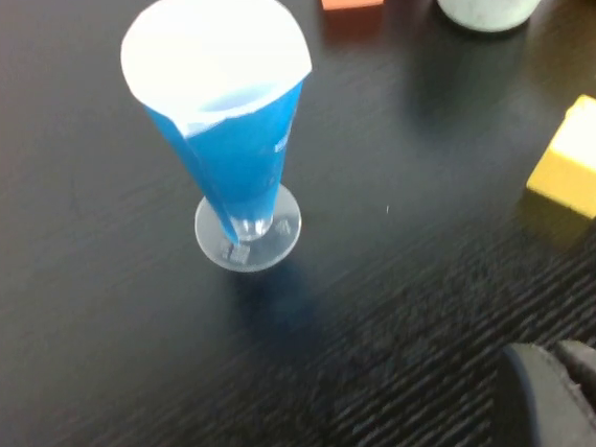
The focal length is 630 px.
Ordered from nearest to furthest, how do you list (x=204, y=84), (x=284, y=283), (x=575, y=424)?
(x=575, y=424), (x=204, y=84), (x=284, y=283)

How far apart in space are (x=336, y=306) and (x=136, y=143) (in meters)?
0.14

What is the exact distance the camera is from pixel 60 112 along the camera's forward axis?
1.159 ft

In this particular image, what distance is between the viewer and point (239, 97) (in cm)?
19.3

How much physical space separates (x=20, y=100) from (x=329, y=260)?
19.6 cm

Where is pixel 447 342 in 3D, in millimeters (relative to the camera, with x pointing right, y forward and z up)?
(67, 287, -54)

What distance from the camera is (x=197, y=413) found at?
10.76 inches

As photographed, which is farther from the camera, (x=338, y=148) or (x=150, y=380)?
(x=338, y=148)

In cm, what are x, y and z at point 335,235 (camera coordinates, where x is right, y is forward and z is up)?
(1.8, 31.4, -0.6)

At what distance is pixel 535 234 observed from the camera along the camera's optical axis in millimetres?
313

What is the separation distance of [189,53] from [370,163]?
154 millimetres

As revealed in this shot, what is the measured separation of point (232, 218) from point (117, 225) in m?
0.07

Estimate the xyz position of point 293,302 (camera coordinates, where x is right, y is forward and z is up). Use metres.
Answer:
(-0.002, 0.297, -0.037)

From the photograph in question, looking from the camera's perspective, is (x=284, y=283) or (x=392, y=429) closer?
(x=392, y=429)

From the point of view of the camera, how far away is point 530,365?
9.9cm

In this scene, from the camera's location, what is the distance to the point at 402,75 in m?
0.36

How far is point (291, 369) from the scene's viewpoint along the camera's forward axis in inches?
11.09

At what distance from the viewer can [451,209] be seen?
1.052 feet

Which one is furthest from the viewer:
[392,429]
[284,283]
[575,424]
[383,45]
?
[383,45]

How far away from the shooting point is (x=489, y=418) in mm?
270

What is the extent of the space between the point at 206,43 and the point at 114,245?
143mm

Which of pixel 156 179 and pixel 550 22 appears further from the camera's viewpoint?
pixel 550 22

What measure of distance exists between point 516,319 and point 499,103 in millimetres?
127
